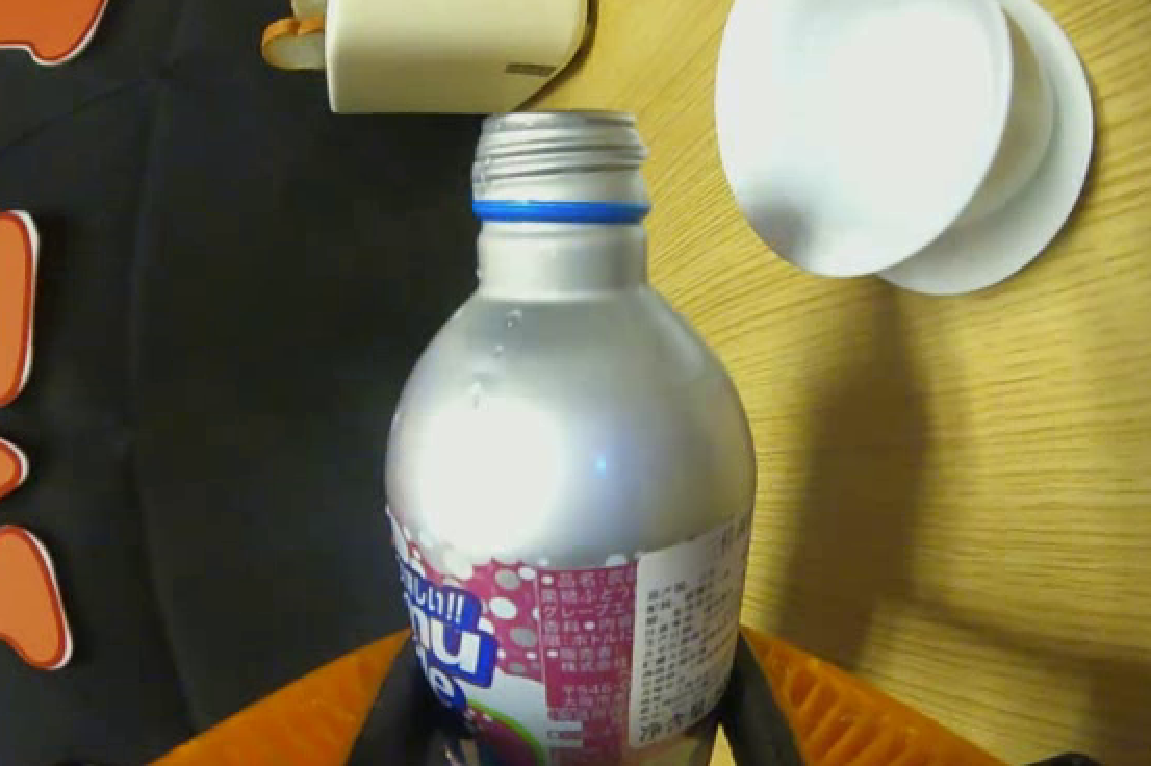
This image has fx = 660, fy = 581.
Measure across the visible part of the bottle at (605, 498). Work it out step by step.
Real size ≈ 5.5 cm
Opposite edges: (388, 498), (752, 498)
Apparent size = 752 - 388 = 364 px
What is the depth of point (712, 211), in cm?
24.5
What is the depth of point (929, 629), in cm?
14.8
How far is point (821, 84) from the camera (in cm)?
12.1
